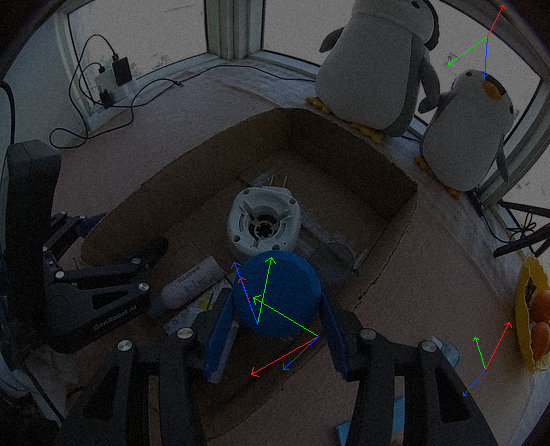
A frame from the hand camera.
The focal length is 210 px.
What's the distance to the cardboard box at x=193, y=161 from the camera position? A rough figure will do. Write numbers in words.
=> seventeen centimetres
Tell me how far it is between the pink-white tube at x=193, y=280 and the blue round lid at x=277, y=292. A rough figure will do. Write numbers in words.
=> seven centimetres
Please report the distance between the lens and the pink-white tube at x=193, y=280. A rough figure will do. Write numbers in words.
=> fifteen centimetres
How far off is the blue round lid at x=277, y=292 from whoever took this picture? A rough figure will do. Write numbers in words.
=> eleven centimetres
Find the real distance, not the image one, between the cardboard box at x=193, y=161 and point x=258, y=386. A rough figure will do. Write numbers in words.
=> eighteen centimetres
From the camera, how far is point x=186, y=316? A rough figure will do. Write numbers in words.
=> fourteen centimetres
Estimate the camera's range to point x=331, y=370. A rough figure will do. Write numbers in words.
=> fifteen centimetres
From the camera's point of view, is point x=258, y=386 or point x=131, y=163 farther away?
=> point x=131, y=163
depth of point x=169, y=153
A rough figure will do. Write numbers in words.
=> twenty-four centimetres
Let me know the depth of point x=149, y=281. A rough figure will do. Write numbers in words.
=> seventeen centimetres
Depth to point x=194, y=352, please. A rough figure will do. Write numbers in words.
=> seven centimetres
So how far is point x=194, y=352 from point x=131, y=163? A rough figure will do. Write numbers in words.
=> twenty-eight centimetres
